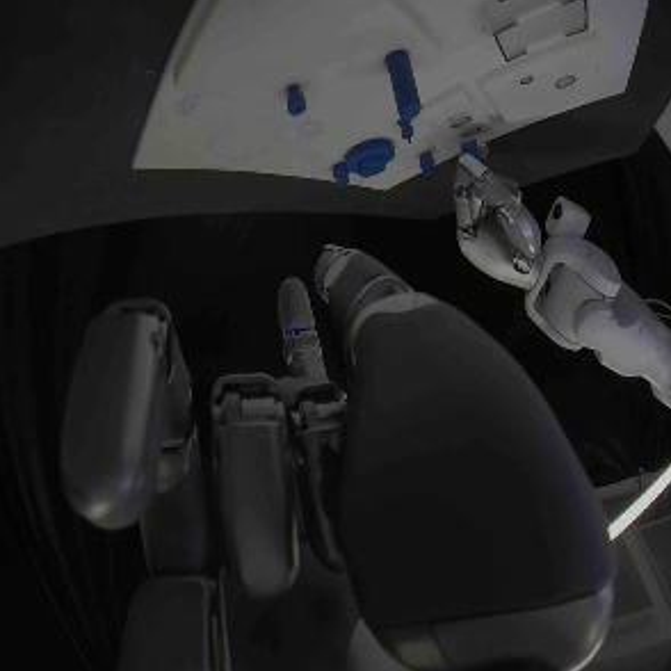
Need the camera-distance difference: the point at [583, 366] minus the point at [240, 99]. Reply in plain English.
=> Compared with the point at [240, 99], the point at [583, 366] is farther from the lens by 674 mm.
Can you measure the point at [359, 78] to the point at [583, 366]? Reply in plain English.
=> The actual distance between the point at [359, 78] and the point at [583, 366] is close to 1115 mm.
Let me know the depth of the point at [546, 58]. Reply in plain English.
=> Looking through the camera, the point at [546, 58] is about 179 mm away.
